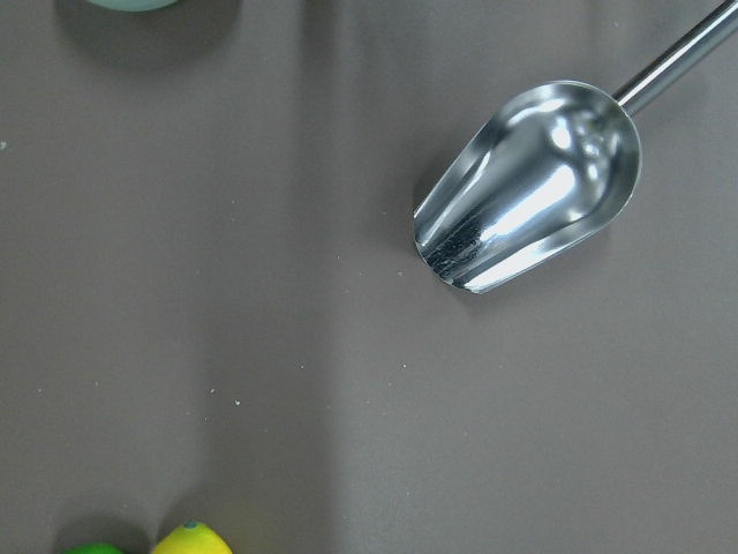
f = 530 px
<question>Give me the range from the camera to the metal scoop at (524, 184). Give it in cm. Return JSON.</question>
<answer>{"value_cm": 34.7}</answer>
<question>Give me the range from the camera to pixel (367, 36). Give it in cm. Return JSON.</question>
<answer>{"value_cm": 37.3}</answer>
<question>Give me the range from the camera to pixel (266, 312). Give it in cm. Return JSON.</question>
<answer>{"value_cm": 37.2}</answer>
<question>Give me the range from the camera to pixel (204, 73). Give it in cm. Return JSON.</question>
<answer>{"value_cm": 37.6}</answer>
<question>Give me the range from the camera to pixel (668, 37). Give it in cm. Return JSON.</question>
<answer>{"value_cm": 36.8}</answer>
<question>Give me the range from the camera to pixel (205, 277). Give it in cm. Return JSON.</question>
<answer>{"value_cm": 37.4}</answer>
